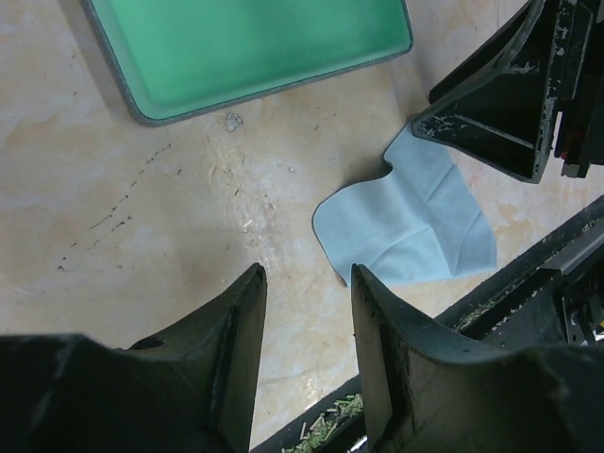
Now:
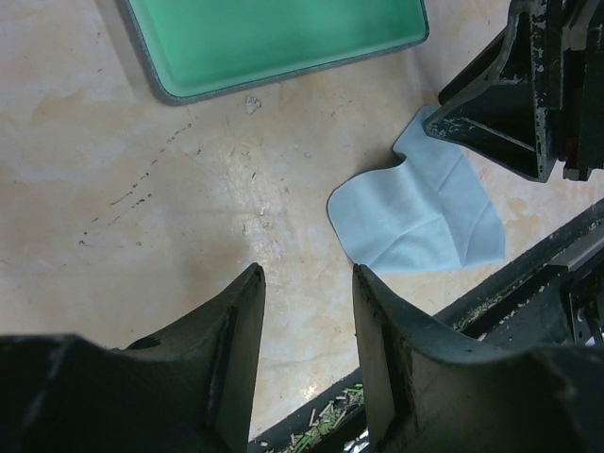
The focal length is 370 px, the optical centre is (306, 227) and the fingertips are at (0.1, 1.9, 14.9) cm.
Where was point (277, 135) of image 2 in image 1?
[260, 151]
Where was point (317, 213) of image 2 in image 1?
[302, 228]
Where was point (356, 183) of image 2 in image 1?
[342, 196]
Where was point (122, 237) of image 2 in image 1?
[102, 261]
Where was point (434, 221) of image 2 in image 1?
[423, 231]
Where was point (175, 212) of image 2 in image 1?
[156, 234]
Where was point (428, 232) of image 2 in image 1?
[417, 243]
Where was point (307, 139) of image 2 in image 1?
[290, 154]
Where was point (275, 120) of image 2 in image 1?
[257, 136]
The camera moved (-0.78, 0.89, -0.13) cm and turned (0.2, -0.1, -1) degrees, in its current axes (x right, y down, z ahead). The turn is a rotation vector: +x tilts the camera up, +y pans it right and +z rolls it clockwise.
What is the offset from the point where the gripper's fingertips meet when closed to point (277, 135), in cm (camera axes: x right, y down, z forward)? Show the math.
Match in image 1: (260, 151)
Lens distortion: small
With the camera's turn undone = (260, 151) rotated by (-0.2, 0.1, 1) degrees = (262, 152)
Parallax in y = 152 - 135 = 17 px
Pixels from centre = 152 - 227 = -75 px
Depth = (focal length * move down - pixels from centre * move ahead) / parallax = (370 * 0.89 - (-75) * (-0.13)) / 17 = (329.3 - 9.75) / 17 = 319.55 / 17 = 18.8 cm
Right of the camera = (x - centre x) * depth / focal length = (277 - 306) * 18.8 / 370 = -1.5 cm
Down from the camera = (y - centre y) * depth / focal length = (135 - 227) * 18.8 / 370 = -4.7 cm
Offset = (right, down, depth) - fingertips = (-1.5, -4.7, 18.8) - (0.1, 1.9, 14.9) = (-1.6, -6.6, 3.9) cm
Between the fingers? no
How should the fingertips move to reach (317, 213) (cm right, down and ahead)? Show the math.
Match in image 1: (302, 228)
Lens distortion: small
With the camera's turn undone = (302, 228) rotated by (-0.2, 0.1, 1) degrees = (303, 229)
Parallax in y = 229 - 213 = 16 px
Pixels from centre = 229 - 227 = 2 px
Depth = (focal length * move down - pixels from centre * move ahead) / parallax = (370 * 0.89 - 2 * (-0.13)) / 16 = (329.3 - (-0.26)) / 16 = 329.56 / 16 = 20.6 cm
Right of the camera = (x - centre x) * depth / focal length = (317 - 306) * 20.6 / 370 = 0.6 cm
Down from the camera = (y - centre y) * depth / focal length = (213 - 227) * 20.6 / 370 = -0.8 cm
Offset = (right, down, depth) - fingertips = (0.6, -0.8, 20.6) - (0.1, 1.9, 14.9) = (0.5, -2.7, 5.7) cm
Between the fingers? no
